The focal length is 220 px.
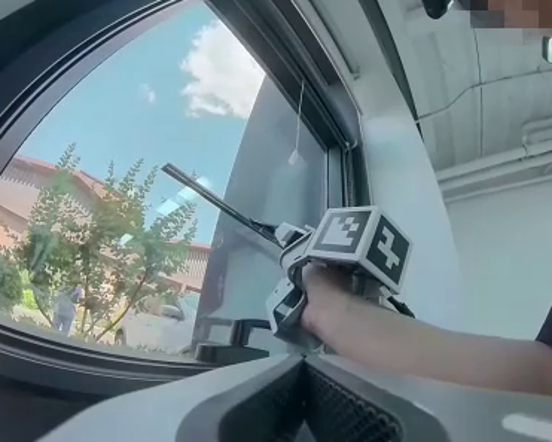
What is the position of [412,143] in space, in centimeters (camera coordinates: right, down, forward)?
(48.5, -29.2, 71.4)

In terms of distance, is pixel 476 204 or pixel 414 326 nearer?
pixel 414 326

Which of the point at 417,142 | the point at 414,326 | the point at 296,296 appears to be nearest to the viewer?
the point at 414,326

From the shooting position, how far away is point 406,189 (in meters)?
0.65

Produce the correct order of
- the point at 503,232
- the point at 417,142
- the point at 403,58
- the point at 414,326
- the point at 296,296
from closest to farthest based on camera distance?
the point at 414,326
the point at 296,296
the point at 417,142
the point at 403,58
the point at 503,232

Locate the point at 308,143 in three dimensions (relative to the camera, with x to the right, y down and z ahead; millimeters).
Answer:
(113, -279, 786)

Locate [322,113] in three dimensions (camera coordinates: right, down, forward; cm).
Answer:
(14.4, -35.2, 69.5)

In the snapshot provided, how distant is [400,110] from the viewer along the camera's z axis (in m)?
0.83

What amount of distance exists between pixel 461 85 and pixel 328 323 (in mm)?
2092

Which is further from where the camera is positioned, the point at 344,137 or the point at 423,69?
the point at 423,69

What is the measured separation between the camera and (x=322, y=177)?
0.80 meters

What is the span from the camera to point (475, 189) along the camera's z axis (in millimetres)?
1695

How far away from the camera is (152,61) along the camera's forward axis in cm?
34.7

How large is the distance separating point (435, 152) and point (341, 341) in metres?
2.11

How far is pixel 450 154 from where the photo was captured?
6.052 ft

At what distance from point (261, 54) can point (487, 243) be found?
7.425ft

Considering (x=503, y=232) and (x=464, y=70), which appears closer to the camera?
(x=464, y=70)

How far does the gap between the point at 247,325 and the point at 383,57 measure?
1506 millimetres

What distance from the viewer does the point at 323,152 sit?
85.7cm

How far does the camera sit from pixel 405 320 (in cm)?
16.7

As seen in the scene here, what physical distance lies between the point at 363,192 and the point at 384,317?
23.86 inches

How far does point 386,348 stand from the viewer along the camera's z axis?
157 millimetres

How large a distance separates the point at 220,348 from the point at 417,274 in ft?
1.69
